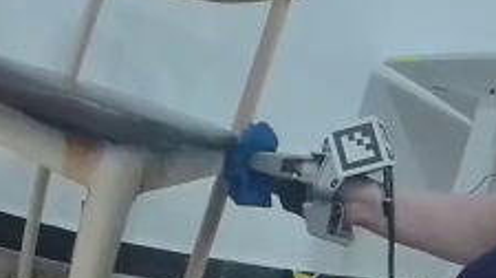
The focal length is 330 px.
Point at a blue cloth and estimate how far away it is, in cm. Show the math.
Pixel: (250, 186)
Opposite edges: (246, 203), (253, 126)
Apparent span = sqrt((253 - 246)**2 + (203 - 126)**2) = 77 px
Physical span ~ 10.8 cm
Distance from the camera = focal length * physical span / apparent span = 330 * 10.8 / 77 = 46.3 cm
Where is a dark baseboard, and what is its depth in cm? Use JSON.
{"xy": [166, 265], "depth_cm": 80.7}
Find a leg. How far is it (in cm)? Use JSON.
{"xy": [117, 175], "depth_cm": 19.7}
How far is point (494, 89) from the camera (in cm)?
66.7
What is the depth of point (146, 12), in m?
0.715
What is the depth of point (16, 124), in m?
0.202
